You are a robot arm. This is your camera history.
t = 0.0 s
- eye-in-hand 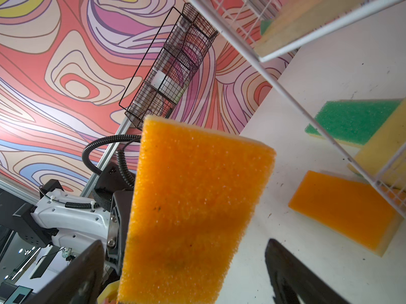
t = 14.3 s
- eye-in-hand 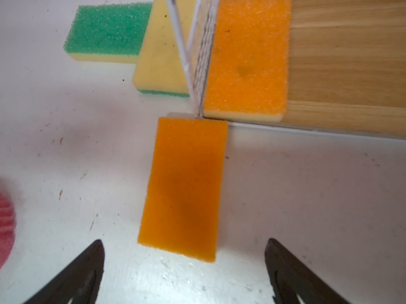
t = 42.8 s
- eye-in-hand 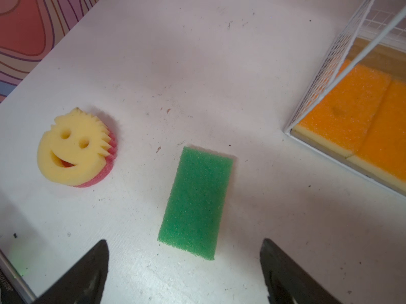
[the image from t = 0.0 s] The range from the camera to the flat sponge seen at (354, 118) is 271 mm.
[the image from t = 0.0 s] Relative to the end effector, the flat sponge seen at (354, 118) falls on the right.
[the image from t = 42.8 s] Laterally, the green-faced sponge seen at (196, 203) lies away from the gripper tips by 20 mm right.
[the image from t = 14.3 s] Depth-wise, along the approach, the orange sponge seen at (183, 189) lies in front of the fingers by 63 mm.
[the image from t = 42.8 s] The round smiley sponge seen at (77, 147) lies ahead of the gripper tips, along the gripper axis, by 152 mm.
